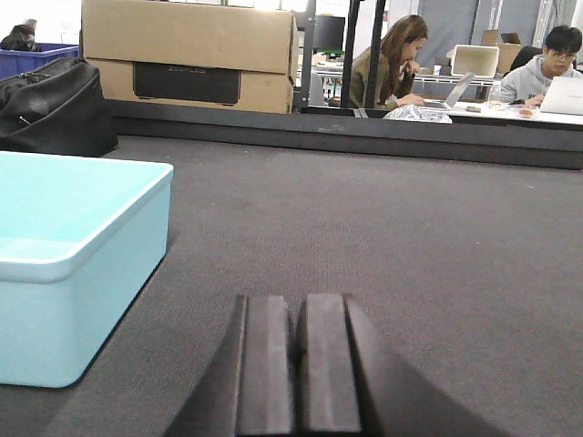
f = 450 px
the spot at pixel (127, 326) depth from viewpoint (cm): 39.0
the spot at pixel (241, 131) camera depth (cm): 104.7
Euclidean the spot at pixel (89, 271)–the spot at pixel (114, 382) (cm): 8.3
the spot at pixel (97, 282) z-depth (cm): 33.0
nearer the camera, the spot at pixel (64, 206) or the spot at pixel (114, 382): spot at pixel (114, 382)
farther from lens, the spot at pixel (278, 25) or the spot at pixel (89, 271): spot at pixel (278, 25)
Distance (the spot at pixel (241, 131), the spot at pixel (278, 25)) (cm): 24.8
